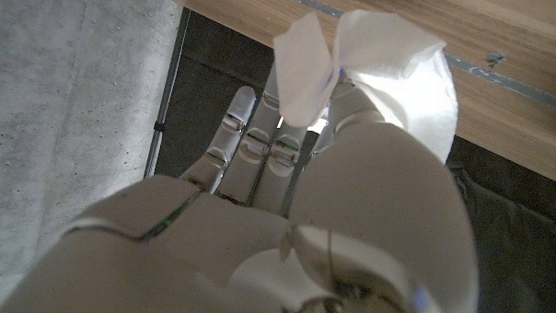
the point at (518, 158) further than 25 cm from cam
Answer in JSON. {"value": true}
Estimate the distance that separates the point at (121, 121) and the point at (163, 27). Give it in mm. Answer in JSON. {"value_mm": 283}
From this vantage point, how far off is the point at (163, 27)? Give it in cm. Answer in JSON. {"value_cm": 59.4}
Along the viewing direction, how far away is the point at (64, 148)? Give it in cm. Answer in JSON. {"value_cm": 49.8}
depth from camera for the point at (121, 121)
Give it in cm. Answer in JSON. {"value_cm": 60.2}
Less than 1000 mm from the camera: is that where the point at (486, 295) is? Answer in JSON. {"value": true}
